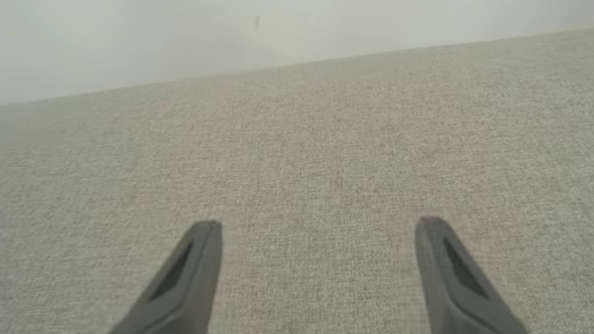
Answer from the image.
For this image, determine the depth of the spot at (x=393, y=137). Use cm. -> 25.3 centimetres
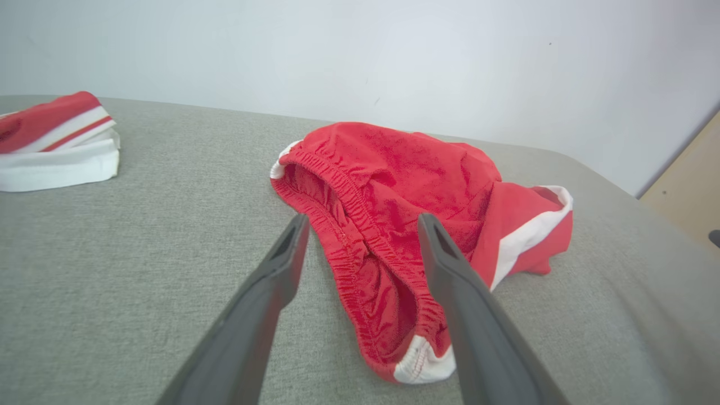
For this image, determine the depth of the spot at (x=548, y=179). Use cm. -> 44.5 centimetres
